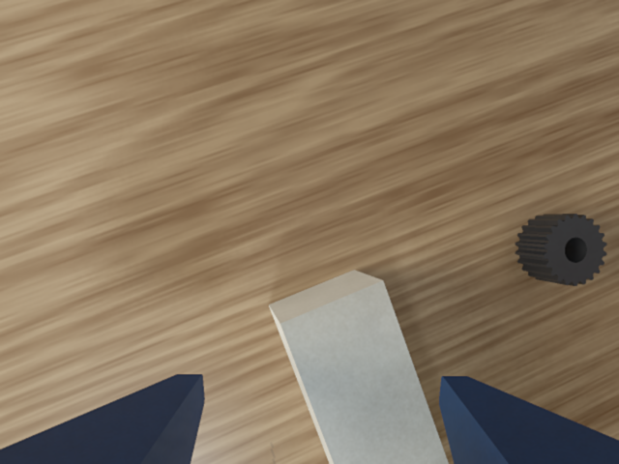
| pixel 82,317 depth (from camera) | 139mm |
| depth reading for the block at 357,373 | 127mm |
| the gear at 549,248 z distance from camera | 152mm |
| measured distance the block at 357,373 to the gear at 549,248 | 76mm |
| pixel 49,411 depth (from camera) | 138mm |
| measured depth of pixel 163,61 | 141mm |
